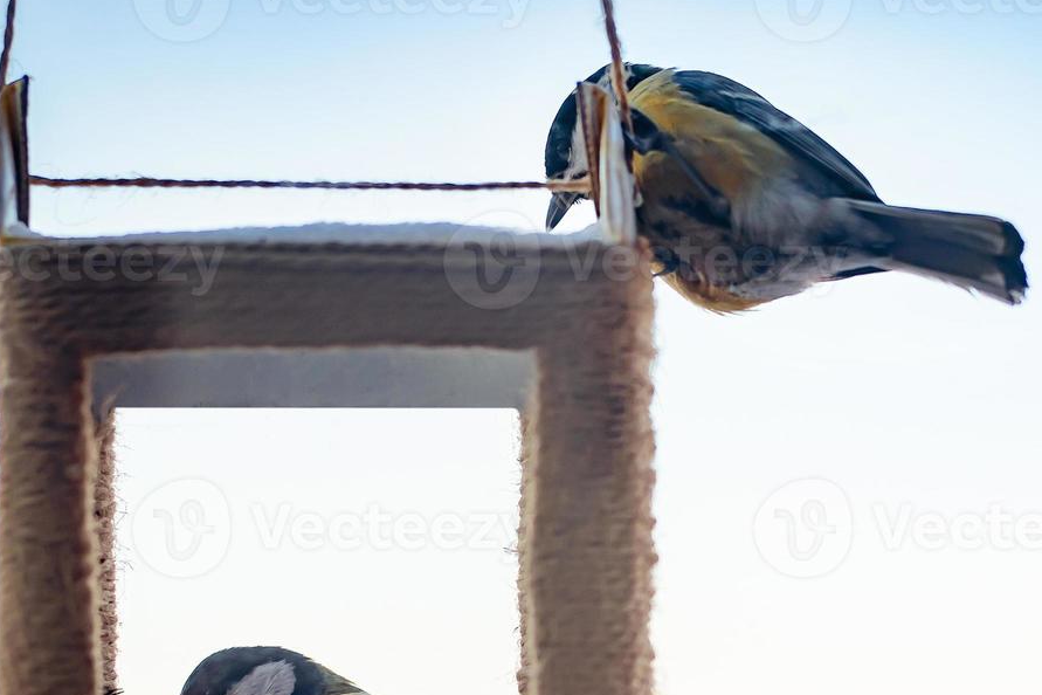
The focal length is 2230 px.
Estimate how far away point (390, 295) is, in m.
0.44
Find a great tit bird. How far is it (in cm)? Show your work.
Pixel: (767, 199)
Endpoints: (551, 126), (1026, 288)
Span in pixels = √((1026 − 551)² + (288 − 126)²) = 502 px
Actual span ≈ 12.5 cm
Depth = focal length × actual span ÷ span in pixels = 2230 × 12.5 ÷ 502 = 55.5 cm
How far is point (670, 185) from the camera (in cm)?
55.5
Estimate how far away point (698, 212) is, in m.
0.55
